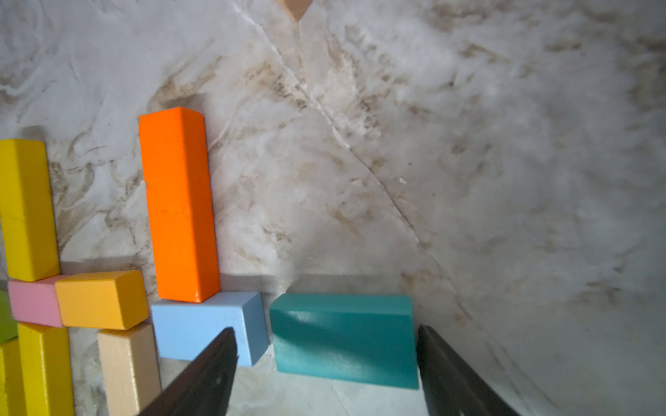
Input: Measured only along the gripper's pointing direction, how far away from the fingertips is the orange block at (172, 132)? Round it. Don't use digits.
Output: Five centimetres
Input: Determine the left-right offset of the light blue block at (188, 324) from the fingertips. Round it. Don't use digits.
Output: Seven centimetres to the left
Input: In the wrist camera image, what side-to-side and up-down translation aligns the tool tip with the orange block at (172, 132)? Round it. Don't use digits.
Output: Seven centimetres to the left / seven centimetres up
Input: Where along the depth axis is the teal block at (343, 337), counting from the camera? Round it. Don't use digits.
Output: Nine centimetres
